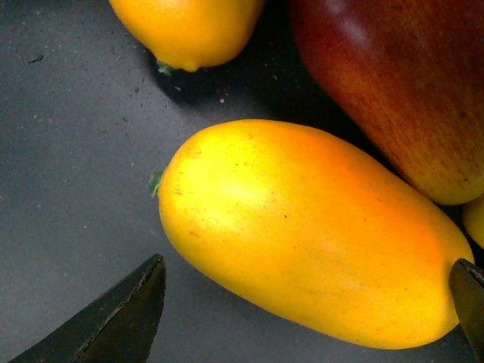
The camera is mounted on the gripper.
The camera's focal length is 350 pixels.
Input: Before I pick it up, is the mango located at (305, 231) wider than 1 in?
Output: Yes.
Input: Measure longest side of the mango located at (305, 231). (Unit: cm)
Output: Approximately 9.2 cm.
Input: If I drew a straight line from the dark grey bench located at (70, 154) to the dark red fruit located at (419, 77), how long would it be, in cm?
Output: Approximately 12.7 cm.
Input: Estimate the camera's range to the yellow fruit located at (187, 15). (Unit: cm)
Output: Approximately 9.4 cm.
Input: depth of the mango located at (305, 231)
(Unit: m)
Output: Approximately 0.091 m.
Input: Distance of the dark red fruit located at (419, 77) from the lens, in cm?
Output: Approximately 9.4 cm.
